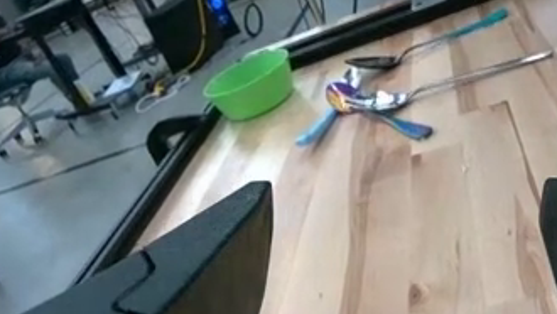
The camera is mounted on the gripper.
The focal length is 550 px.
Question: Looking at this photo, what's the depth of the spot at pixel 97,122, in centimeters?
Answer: Close to 467.5 centimeters.

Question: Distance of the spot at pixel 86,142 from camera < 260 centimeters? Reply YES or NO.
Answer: NO

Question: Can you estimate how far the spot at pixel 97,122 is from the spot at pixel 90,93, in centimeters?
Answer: Estimated: 24.4 centimeters.

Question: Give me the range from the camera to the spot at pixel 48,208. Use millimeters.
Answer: That's 3516 millimeters.

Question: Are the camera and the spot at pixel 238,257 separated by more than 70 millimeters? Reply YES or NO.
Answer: YES

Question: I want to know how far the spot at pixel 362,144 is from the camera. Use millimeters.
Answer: Close to 514 millimeters.

